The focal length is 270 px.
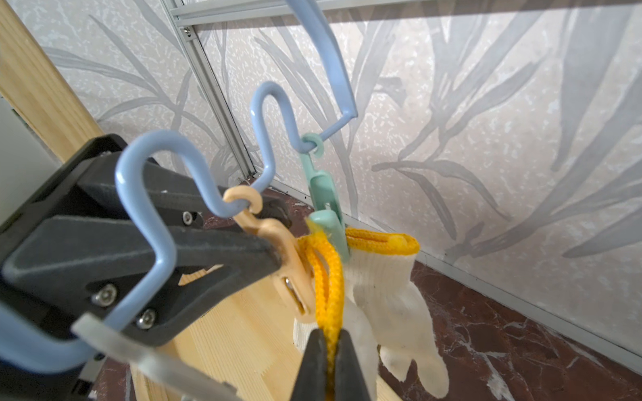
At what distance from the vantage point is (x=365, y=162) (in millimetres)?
478

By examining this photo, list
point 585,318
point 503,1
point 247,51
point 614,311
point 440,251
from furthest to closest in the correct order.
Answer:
point 247,51 → point 440,251 → point 585,318 → point 614,311 → point 503,1

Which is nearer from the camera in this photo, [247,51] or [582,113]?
[582,113]

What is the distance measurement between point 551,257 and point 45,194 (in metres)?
0.47

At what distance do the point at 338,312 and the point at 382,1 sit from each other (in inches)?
11.01

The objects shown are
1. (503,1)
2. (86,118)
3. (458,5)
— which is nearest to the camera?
(503,1)

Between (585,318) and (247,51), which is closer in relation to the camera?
(585,318)

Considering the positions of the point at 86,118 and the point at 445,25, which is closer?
the point at 445,25

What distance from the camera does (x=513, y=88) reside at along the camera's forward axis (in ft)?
0.87

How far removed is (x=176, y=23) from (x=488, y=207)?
683 mm

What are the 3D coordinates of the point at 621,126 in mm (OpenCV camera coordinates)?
(262, -61, 228)

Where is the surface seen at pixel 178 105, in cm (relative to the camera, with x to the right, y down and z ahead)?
(-34.2, -21.3, 65.1)

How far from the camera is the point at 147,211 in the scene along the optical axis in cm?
8.0

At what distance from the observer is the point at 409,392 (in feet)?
1.14

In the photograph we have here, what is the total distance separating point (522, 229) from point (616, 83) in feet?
0.60

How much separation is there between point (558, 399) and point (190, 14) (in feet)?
2.59

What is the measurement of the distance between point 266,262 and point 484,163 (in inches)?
12.92

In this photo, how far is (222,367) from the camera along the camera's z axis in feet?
1.38

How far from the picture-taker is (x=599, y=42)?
20.7 centimetres

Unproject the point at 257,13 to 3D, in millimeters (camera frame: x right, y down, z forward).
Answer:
(-92, -255, 386)

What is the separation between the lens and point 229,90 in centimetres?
65.0

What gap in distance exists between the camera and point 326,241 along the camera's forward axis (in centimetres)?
11.3

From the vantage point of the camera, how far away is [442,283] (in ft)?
1.42
